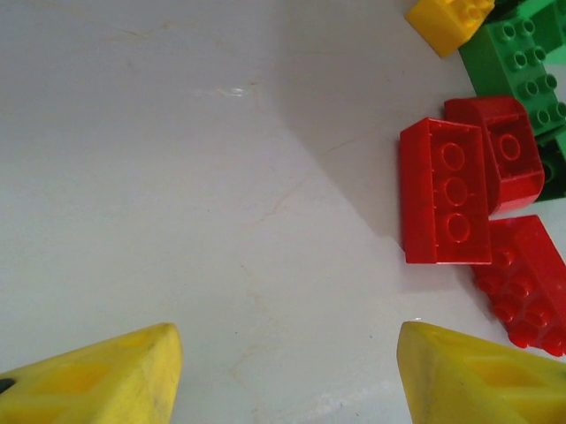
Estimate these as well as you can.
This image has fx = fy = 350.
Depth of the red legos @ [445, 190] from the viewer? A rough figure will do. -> 15 centimetres
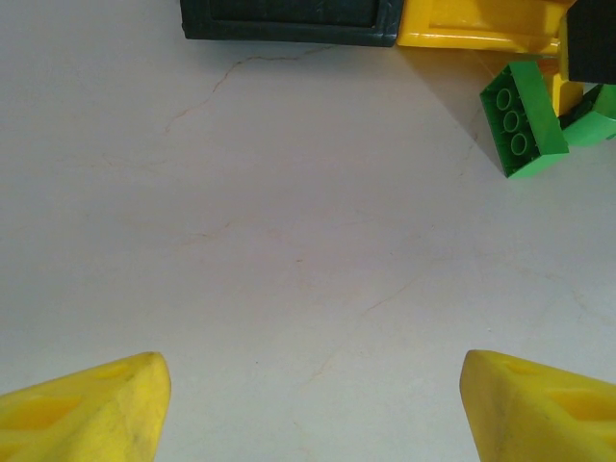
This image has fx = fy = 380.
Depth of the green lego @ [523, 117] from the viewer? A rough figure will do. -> 23 centimetres
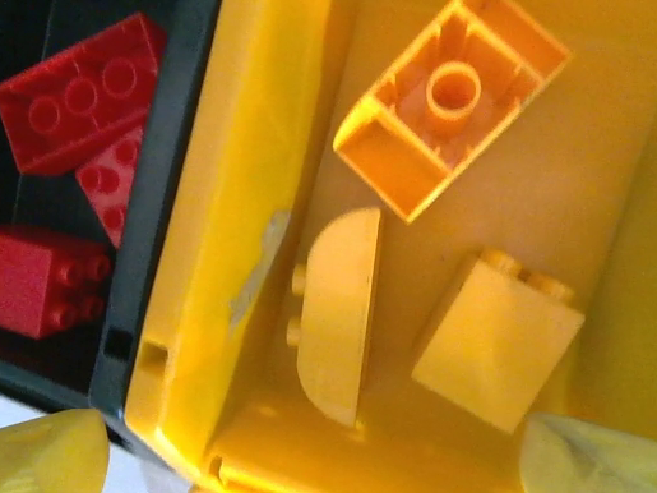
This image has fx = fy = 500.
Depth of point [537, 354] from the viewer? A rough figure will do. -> 14 centimetres
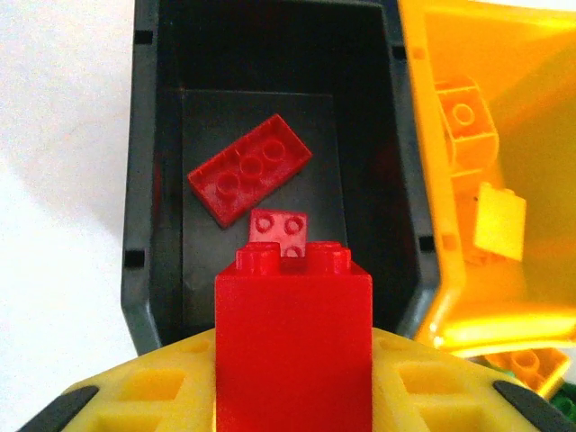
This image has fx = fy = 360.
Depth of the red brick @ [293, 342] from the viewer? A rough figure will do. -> 7 centimetres
